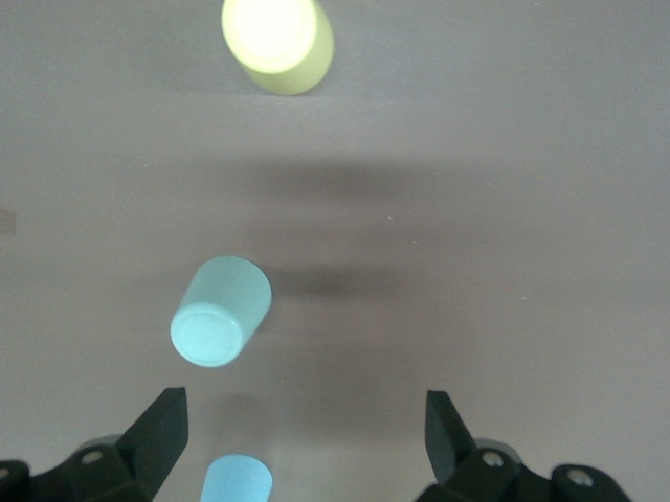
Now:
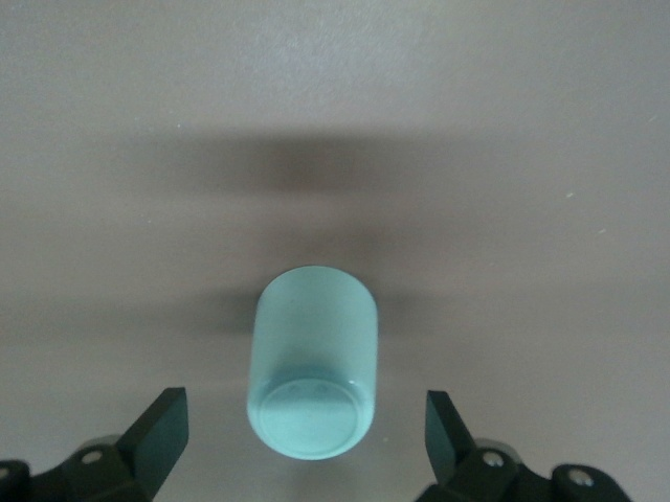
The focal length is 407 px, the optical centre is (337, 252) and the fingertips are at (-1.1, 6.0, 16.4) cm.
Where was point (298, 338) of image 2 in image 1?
[213, 289]
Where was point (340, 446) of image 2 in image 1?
[223, 357]
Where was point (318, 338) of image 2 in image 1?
[222, 293]
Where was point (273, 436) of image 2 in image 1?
[181, 342]
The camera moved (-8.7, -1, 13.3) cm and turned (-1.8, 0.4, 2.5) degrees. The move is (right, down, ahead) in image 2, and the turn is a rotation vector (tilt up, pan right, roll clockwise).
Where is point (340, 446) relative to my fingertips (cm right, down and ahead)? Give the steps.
In image 1: (223, 357)
Lens distortion: small
Without the rotation = (223, 357) rotated by (1.8, -0.4, -2.5) degrees = (225, 349)
Shift in x = 225 - 340 = -115 px
Pixels from centre = 225 - 337 = -112 px
Depth = (focal length * move right - pixels from centre * move ahead) / shift = (407 * (-8.7) - (-112) * 13.3) / (-115) = (-3540.9 - (-1489.6)) / (-115) = -2051.3 / (-115) = 17.8 cm
Right of the camera = (x - centre x) * depth / focal length = (340 - 337) * 17.8 / 407 = 0.1 cm
Down from the camera = (y - centre y) * depth / focal length = (446 - 252) * 17.8 / 407 = 8.5 cm
From the fingertips = (right, down, depth) - fingertips = (0.1, 8.5, 17.8) - (-1.1, 6.0, 16.4) = (1.2, 2.5, 1.4) cm
If I closed now, would that point be between the fingertips? no
